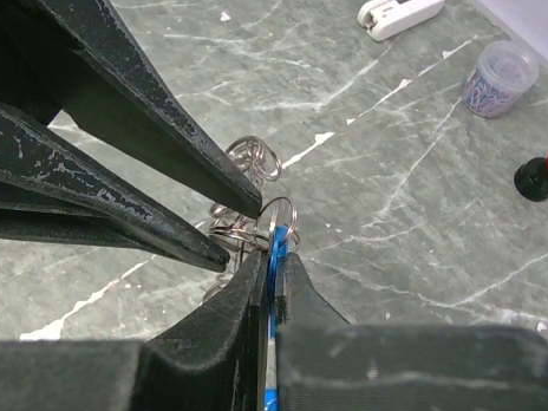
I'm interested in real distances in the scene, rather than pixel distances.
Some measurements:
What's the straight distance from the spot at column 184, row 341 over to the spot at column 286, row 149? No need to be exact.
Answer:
about 0.38 meters
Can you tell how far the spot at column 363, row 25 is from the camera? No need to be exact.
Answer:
about 0.52 meters
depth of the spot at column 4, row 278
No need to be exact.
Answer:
about 0.37 meters
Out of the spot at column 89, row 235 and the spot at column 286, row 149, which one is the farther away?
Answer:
the spot at column 286, row 149
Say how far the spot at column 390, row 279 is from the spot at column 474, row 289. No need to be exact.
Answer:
about 0.08 meters
